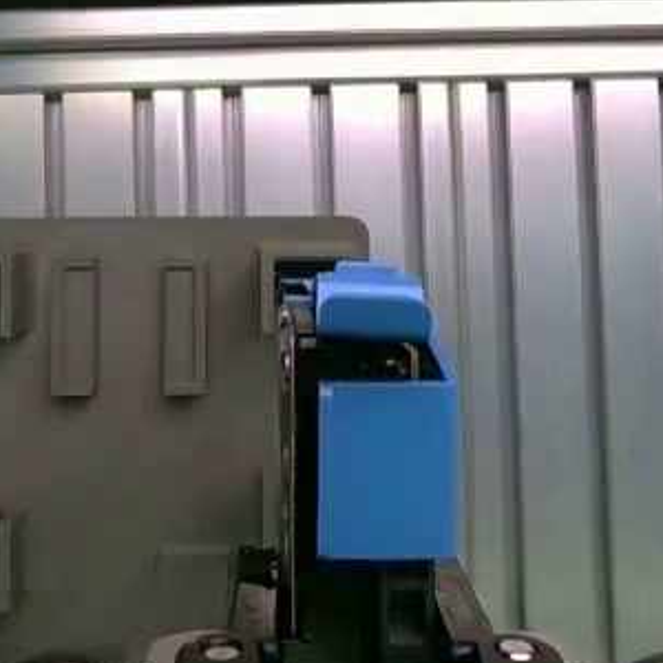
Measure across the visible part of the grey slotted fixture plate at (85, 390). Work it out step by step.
Physical size ≈ 18.6 cm
Edge pixels: (122, 219), (122, 661)
Size in pixels = 661 - 219 = 442 px
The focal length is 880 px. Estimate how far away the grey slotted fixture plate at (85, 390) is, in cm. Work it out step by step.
Depth = focal length * physical size / size in pixels = 880 * 18.6 / 442 = 37.0 cm
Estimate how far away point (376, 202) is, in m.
0.391
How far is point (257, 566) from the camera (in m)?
0.142
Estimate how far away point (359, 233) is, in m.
0.382
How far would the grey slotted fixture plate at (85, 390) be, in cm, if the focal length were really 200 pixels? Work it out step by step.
Depth = focal length * physical size / size in pixels = 200 * 18.6 / 442 = 8.4 cm
